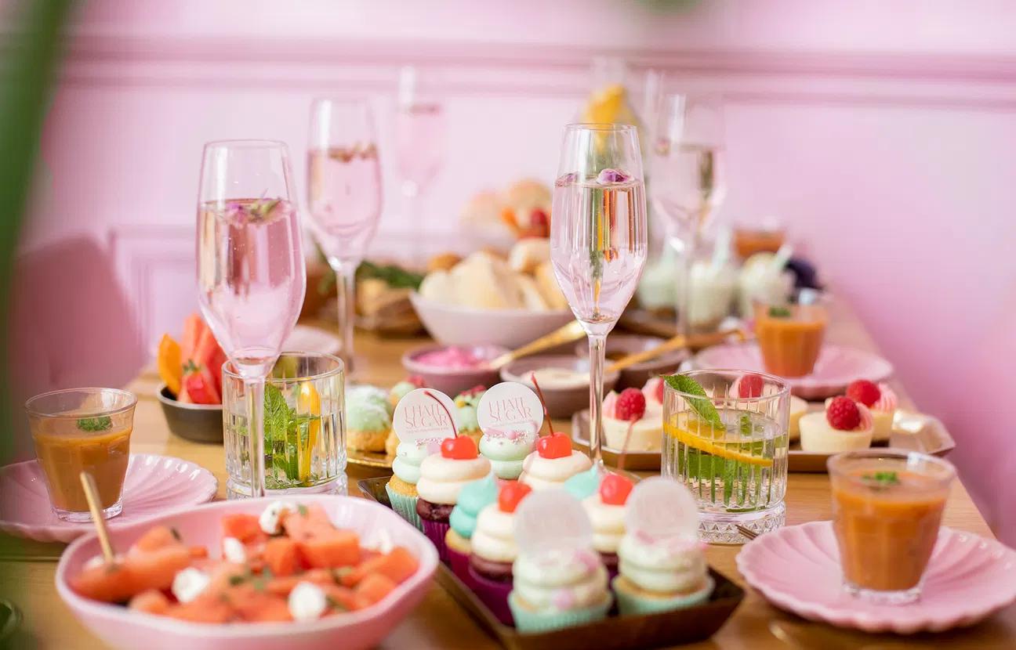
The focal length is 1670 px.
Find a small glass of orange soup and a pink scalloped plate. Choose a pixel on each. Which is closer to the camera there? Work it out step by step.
Small glass of orange soup: at (887, 520), depth ~ 90.8 cm
Pink scalloped plate: at (807, 385), depth ~ 136.5 cm
Comparison: 90.8 < 136.5
Answer: small glass of orange soup
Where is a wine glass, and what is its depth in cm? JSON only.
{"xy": [249, 265], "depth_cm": 95.0}
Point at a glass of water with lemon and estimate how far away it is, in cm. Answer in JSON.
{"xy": [730, 449], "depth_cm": 104.5}
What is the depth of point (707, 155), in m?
1.528
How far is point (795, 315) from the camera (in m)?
1.419
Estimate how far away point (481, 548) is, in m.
0.924
